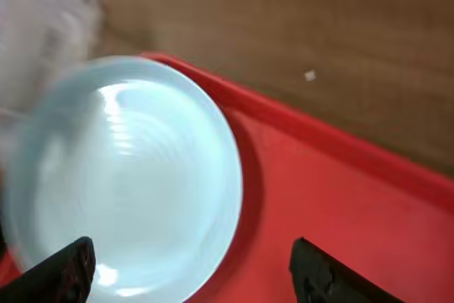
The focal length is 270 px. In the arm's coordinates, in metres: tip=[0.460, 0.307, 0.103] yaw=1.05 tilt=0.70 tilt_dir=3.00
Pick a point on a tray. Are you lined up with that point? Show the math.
Tray: at (335, 193)
Going straight down, the gripper lands at: (235, 231)
Error right in the image ≈ 0.067 m
Error up in the image ≈ 0.024 m
Image right, in the arm's axes = (cos(yaw), sin(yaw)) = (cos(1.05), sin(1.05)) = (0.498, 0.867)
Image up, in the arm's axes = (-sin(yaw), cos(yaw)) = (-0.867, 0.498)
Move = error right × image right + error up × image up = 0.067 × (0.498, 0.867) + 0.024 × (-0.867, 0.498) = (0.013, 0.070) m
New position = tip + move = (0.460, 0.307) + (0.013, 0.070) = (0.473, 0.377) m
Distance to move = √(0.013² + 0.070²) = 0.071 m
Lined up (within 0.02 m)? 0.071 ≥ 0.02, so no
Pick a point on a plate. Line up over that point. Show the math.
Plate: at (124, 169)
Going straight down, the gripper lands at: (235, 231)
Error right in the image ≈ -0.094 m
Error up in the image ≈ 0.047 m
Image right, in the arm's axes = (cos(yaw), sin(yaw)) = (cos(1.05), sin(1.05)) = (0.498, 0.867)
Image up, in the arm's axes = (-sin(yaw), cos(yaw)) = (-0.867, 0.498)
Move = error right × image right + error up × image up = -0.094 × (0.498, 0.867) + 0.047 × (-0.867, 0.498) = (-0.088, -0.058) m
New position = tip + move = (0.460, 0.307) + (-0.088, -0.058) = (0.372, 0.249) m
Distance to move = √((-0.088)² + (-0.058)²) = 0.105 m
Already lined up (within 0.02 m)? 0.105 ≥ 0.02, so no
